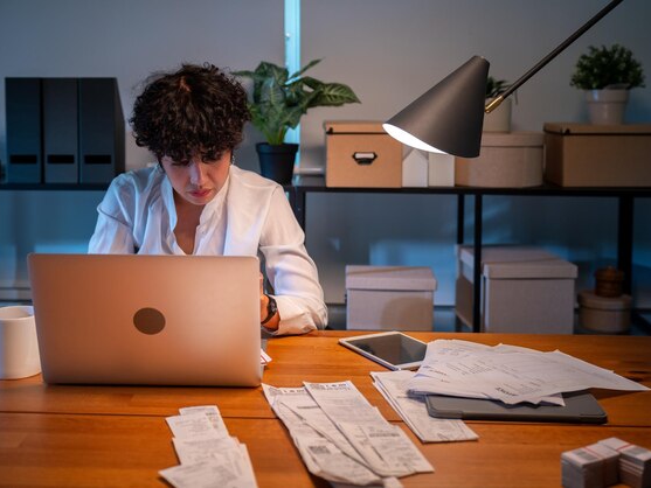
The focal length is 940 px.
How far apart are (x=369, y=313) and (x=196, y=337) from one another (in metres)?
1.93

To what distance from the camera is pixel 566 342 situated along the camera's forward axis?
6.65 ft

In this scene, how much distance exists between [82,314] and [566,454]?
32.7 inches

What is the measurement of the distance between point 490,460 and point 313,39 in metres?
2.87

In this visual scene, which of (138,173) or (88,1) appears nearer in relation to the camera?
(138,173)

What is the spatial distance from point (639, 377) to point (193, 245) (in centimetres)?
112

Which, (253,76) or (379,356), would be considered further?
(253,76)

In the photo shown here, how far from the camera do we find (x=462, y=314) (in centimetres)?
391

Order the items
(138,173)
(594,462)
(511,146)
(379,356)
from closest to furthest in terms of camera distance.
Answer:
1. (594,462)
2. (379,356)
3. (138,173)
4. (511,146)

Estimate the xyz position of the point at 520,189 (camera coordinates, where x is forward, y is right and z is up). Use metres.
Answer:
(3.51, 0.73, 0.20)

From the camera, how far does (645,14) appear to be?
396 centimetres

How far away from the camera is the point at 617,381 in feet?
5.69

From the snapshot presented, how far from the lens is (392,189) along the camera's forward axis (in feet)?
11.5

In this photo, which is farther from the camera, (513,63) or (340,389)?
(513,63)

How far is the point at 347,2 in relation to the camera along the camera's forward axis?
395 centimetres

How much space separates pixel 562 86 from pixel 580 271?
2.68 feet

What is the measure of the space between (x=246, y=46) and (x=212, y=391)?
258 centimetres

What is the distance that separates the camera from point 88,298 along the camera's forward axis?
1605 millimetres

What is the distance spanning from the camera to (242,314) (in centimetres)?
160

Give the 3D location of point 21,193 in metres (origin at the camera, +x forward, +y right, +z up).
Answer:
(4.14, -1.33, 0.22)

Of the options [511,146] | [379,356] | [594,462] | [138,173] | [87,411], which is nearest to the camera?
[594,462]

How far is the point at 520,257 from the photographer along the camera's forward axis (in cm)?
364

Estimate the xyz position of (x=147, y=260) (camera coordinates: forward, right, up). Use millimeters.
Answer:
(1579, -297, -28)
